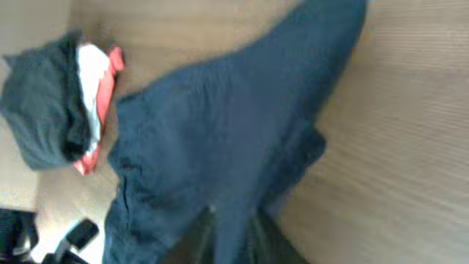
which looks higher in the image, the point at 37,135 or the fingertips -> The point at 37,135
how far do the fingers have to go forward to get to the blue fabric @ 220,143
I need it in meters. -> 0.16 meters
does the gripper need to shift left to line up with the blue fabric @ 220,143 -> Yes
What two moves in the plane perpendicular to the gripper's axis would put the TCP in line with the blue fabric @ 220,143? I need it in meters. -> 0.01 meters to the left, 0.05 meters down
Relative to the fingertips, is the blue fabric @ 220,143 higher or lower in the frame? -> Higher
